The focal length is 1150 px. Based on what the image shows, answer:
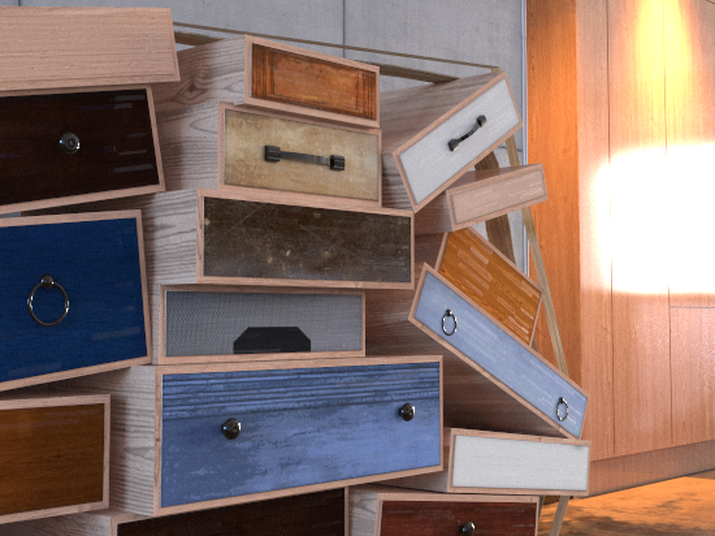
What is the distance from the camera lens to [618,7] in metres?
5.27

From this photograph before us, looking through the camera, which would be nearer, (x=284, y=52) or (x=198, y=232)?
(x=198, y=232)

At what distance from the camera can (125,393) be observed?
1.84 m

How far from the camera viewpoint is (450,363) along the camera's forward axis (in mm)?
2400

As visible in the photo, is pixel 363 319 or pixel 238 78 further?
pixel 363 319

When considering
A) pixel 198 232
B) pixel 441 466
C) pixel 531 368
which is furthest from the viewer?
pixel 531 368

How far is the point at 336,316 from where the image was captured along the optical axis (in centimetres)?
215

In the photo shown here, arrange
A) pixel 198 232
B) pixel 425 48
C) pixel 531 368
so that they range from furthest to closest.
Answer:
pixel 425 48 > pixel 531 368 > pixel 198 232

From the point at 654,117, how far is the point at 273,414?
13.1 feet

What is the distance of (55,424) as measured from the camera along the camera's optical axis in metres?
1.73

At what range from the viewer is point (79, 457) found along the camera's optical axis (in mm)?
1760

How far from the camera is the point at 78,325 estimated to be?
5.78 ft

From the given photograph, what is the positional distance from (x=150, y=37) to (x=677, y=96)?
4.32 meters

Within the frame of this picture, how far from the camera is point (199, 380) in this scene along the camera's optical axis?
1851 millimetres

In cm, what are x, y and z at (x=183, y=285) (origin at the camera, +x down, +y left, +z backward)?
(3, 28, -189)

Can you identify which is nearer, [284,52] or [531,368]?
[284,52]

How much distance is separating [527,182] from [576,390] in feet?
1.75

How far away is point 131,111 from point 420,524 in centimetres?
97

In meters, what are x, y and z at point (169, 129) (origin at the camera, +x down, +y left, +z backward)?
(-0.24, 0.32, -1.96)

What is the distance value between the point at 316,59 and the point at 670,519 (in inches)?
120

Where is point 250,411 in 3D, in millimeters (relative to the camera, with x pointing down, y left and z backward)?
(238, 178, -1927)

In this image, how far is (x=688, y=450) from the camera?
574 centimetres

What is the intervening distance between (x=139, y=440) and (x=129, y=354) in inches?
5.3
